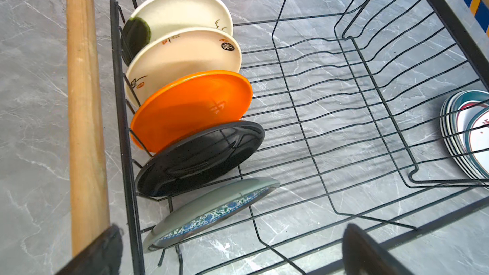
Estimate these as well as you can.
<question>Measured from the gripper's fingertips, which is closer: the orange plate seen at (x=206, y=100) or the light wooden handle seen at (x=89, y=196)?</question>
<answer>the light wooden handle</answer>
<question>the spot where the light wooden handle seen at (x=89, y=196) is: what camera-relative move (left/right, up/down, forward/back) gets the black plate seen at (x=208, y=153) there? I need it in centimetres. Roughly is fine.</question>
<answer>5 cm left / 0 cm down / 12 cm back</answer>
